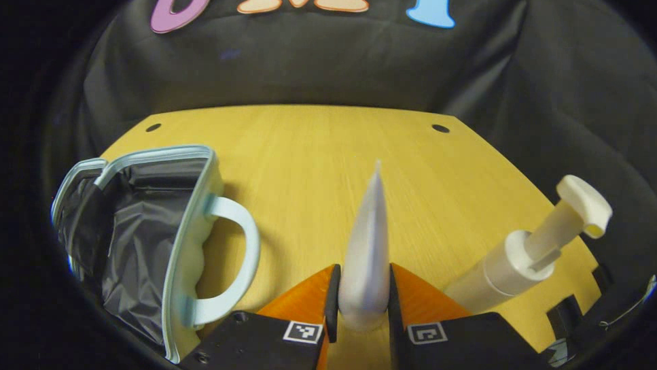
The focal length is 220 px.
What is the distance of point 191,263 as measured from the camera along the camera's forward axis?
0.156 metres

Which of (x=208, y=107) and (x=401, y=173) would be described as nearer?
(x=401, y=173)

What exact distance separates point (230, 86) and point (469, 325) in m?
0.708

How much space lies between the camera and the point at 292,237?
24.4 cm

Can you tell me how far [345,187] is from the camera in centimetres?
32.0

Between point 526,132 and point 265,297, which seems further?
point 526,132

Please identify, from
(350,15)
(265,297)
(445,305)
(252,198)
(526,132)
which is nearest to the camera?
(445,305)

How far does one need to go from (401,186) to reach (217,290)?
297 mm

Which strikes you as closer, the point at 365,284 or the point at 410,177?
the point at 365,284

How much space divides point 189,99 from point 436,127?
0.765 metres

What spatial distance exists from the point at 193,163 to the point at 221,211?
0.100 meters

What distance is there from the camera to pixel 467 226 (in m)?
0.256

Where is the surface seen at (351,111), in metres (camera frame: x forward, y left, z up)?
(0.576, -0.060, 0.235)

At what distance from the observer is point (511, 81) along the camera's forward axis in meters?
0.459

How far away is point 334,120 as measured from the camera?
0.519 metres

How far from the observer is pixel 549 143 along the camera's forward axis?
49.5 cm

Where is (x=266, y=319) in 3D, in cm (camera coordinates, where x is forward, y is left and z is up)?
(7.2, 2.9, -6.3)

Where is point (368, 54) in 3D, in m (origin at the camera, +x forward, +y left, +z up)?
(0.490, -0.094, 0.405)

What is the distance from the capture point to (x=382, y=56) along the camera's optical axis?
492 millimetres

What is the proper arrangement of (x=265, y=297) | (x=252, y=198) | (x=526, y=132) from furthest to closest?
(x=526, y=132) > (x=252, y=198) > (x=265, y=297)

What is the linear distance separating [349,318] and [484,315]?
0.219 feet

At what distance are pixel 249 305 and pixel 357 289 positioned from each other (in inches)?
5.75

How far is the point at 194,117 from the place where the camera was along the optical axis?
20.90 inches
